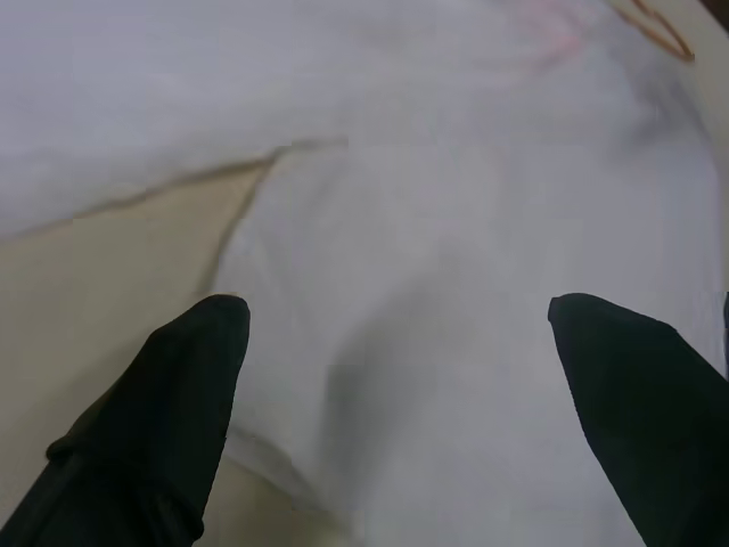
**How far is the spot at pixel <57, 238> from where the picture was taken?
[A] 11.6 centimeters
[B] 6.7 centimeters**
[A] 11.6 centimeters

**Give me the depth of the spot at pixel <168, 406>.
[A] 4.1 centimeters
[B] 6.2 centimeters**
[B] 6.2 centimeters

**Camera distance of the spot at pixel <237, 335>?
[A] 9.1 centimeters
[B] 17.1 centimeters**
[A] 9.1 centimeters

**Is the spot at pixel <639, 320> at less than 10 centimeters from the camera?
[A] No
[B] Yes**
[B] Yes

